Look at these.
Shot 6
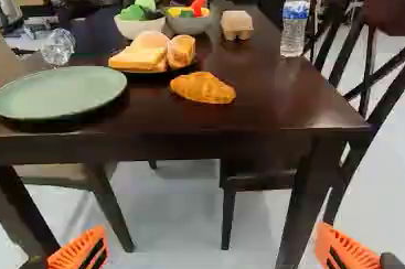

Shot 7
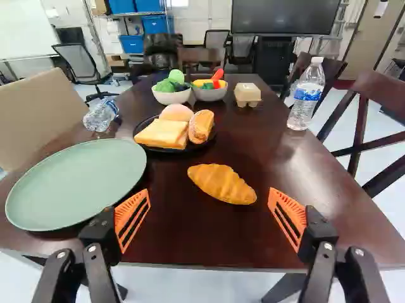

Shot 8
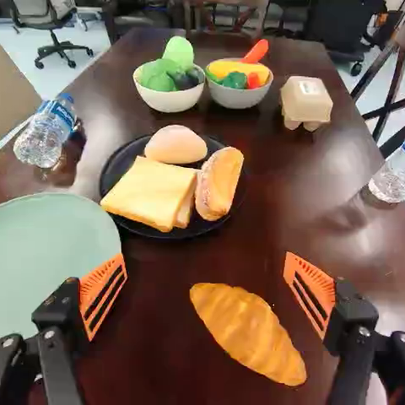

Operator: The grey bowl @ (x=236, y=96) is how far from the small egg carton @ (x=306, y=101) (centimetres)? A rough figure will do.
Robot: Approximately 15 cm.
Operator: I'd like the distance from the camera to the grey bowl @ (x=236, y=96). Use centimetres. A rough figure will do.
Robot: The grey bowl @ (x=236, y=96) sits about 46 cm away.
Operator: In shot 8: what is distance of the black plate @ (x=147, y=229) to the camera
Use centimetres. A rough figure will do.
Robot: Looks like 30 cm.
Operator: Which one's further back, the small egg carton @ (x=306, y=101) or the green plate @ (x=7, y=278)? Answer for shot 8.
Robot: It would be the small egg carton.
